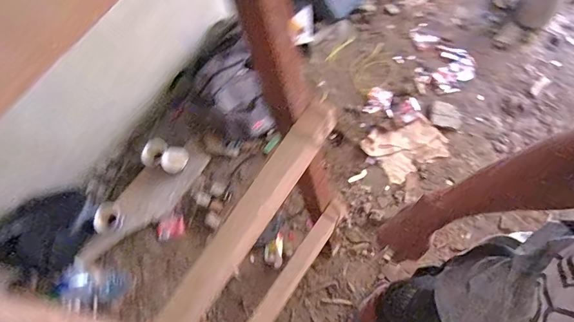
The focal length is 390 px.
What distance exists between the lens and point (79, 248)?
49.59 inches

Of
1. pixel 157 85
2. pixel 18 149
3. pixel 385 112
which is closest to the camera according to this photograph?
pixel 18 149

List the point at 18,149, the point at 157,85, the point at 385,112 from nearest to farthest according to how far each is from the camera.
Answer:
1. the point at 18,149
2. the point at 157,85
3. the point at 385,112

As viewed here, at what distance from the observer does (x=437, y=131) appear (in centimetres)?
143.3

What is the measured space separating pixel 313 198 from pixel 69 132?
2.658 ft

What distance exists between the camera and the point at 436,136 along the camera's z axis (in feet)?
4.671

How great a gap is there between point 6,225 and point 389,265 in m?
1.148

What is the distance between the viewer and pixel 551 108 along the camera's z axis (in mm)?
1446

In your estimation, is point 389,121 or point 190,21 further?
point 389,121

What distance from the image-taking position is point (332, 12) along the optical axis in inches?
57.57

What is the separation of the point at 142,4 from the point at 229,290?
0.917 meters

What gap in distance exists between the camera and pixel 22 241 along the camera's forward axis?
44.98 inches

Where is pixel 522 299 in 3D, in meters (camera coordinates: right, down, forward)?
(0.246, 0.146, 0.411)

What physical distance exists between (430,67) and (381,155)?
408 mm

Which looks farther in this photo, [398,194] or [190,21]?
[398,194]

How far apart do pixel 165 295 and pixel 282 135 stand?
2.187 feet

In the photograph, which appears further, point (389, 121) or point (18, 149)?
point (389, 121)

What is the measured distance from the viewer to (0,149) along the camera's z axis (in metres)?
1.117

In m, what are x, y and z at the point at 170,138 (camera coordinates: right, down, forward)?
(-0.387, -0.074, 1.305)

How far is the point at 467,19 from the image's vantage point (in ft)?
5.015

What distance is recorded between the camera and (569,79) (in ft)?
4.814

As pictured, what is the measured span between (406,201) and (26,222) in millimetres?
1198

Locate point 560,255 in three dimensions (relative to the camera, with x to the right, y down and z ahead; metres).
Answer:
(0.270, 0.093, 0.388)
